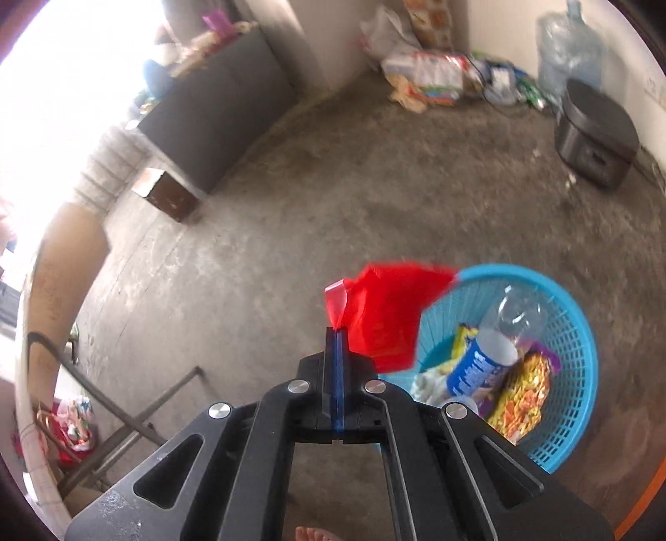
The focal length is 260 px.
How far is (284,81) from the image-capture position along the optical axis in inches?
31.47

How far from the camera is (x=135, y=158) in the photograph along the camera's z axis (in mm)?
1434

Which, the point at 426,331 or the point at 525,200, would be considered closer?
the point at 426,331

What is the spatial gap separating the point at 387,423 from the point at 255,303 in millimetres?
532

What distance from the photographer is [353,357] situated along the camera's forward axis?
9.6cm

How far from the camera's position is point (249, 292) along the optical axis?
57.0cm

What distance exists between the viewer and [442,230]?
47.9cm

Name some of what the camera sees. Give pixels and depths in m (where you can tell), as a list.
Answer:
- small wooden stool [165, 196]: 0.756 m
- water jug [570, 42]
- red plastic wrapper [385, 316]
- grey cabinet [216, 120]: 0.702 m
- black rice cooker [595, 132]
- clear bottle [514, 312]

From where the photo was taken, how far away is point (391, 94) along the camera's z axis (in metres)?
0.732

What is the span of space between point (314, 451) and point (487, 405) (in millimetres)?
334

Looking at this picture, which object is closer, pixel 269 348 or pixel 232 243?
pixel 269 348

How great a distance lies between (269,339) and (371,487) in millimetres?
358

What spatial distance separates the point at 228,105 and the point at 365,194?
62.7 cm

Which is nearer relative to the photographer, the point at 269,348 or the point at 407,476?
the point at 407,476

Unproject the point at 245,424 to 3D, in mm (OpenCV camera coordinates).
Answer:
(-30, 47, 66)

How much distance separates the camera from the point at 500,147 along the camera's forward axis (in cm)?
50.9

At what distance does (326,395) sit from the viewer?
0.078 m

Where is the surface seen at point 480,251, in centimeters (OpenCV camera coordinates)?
(26.8, -4.5, 43.6)
